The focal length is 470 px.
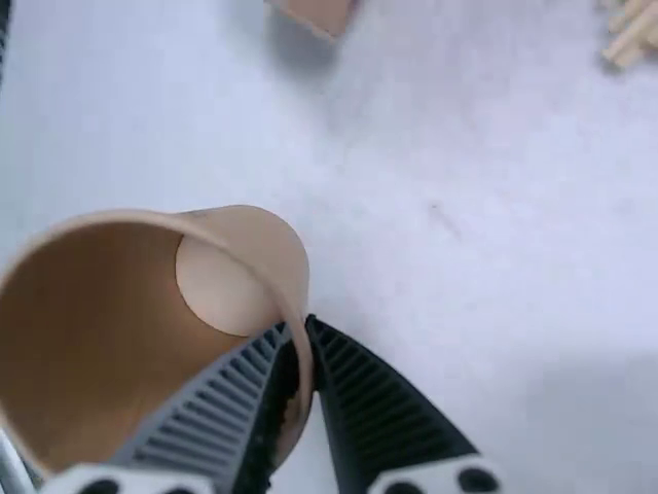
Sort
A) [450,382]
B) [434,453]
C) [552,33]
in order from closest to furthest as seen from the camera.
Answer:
[434,453], [552,33], [450,382]

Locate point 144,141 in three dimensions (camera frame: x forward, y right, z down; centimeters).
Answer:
(30.0, -11.1, -6.4)

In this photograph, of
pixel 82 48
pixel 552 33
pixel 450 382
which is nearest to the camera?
pixel 552 33

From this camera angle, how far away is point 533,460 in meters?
0.200

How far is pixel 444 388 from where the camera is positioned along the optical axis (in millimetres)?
215

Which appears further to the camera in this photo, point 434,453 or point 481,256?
point 481,256

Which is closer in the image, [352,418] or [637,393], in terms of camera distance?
[352,418]

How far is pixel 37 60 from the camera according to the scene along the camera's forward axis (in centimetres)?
33.9

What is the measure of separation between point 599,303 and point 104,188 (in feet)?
1.008

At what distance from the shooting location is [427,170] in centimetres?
19.9

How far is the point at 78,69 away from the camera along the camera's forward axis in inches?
12.56

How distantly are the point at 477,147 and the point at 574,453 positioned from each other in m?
0.130

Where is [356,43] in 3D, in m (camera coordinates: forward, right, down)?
(0.205, 0.017, -0.086)

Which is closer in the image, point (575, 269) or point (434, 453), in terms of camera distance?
point (434, 453)

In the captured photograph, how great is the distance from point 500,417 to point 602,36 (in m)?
0.153

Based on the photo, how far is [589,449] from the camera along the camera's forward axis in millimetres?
186

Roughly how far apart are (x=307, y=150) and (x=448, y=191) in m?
0.073

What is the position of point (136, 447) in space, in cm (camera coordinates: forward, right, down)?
(7.6, -2.9, 3.3)

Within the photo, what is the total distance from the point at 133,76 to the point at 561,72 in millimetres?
243

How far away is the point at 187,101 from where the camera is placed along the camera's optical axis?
0.272 meters

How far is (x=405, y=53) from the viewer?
0.193m

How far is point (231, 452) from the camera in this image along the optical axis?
7.6cm

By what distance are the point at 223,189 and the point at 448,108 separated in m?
0.137
